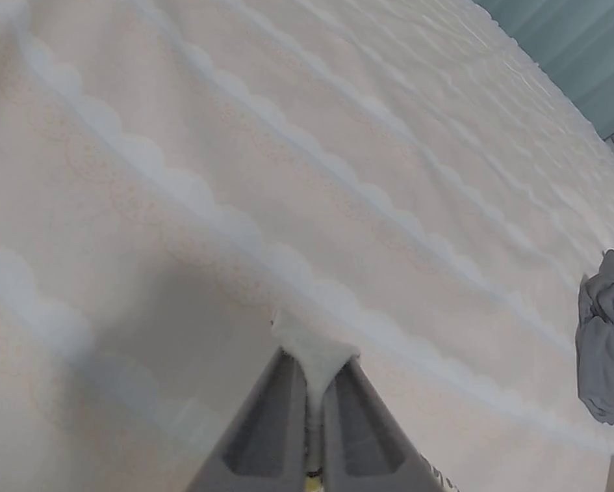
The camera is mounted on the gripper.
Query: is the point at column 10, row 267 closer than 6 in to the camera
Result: yes
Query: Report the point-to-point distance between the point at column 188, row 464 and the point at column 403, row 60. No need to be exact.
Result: about 14 in
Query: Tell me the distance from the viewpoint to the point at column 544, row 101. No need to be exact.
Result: about 23 in
